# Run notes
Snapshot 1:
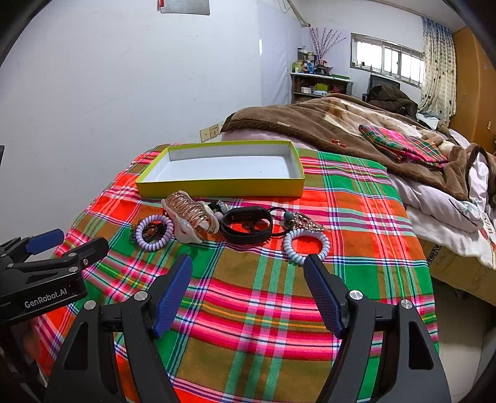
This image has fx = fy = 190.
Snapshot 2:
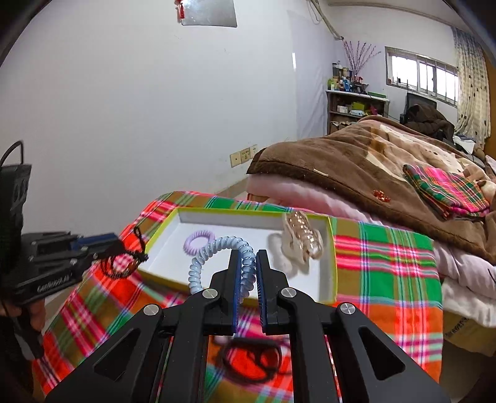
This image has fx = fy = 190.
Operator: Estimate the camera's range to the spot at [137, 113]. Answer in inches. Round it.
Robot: The camera is 28 inches from the spot at [137, 113].
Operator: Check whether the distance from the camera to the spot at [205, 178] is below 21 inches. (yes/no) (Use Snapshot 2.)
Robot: No.
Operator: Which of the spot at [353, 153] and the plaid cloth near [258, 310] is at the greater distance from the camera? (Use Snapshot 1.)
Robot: The spot at [353, 153] is further.
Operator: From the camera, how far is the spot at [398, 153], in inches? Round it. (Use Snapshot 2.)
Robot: It's roughly 23 inches from the lens.
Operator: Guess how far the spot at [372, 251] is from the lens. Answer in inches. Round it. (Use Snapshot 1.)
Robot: It's roughly 8 inches from the lens.
